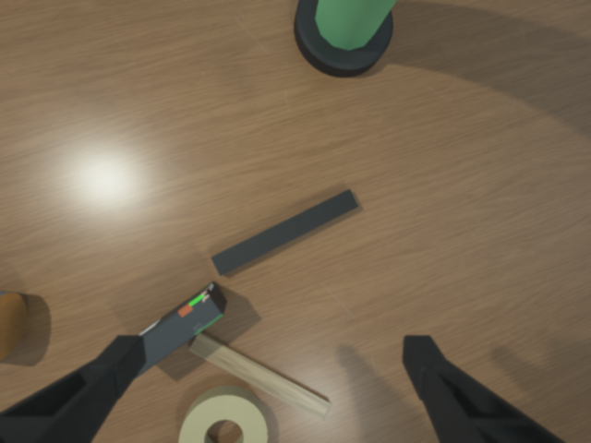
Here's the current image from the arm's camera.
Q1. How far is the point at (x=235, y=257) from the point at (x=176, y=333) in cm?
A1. 7.6 centimeters.

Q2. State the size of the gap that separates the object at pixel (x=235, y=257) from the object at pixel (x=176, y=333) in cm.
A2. 0.9 centimeters.

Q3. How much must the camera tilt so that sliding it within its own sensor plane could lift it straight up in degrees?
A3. 82°.

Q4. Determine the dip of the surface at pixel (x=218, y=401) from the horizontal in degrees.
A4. 1°.

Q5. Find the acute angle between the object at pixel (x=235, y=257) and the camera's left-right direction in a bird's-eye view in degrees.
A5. 26°.

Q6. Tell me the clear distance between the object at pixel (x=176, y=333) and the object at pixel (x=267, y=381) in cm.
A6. 0.7 centimeters.

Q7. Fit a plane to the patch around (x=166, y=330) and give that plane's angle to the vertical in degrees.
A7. 90°.

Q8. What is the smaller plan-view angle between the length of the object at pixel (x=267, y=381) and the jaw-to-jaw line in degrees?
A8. 31°.

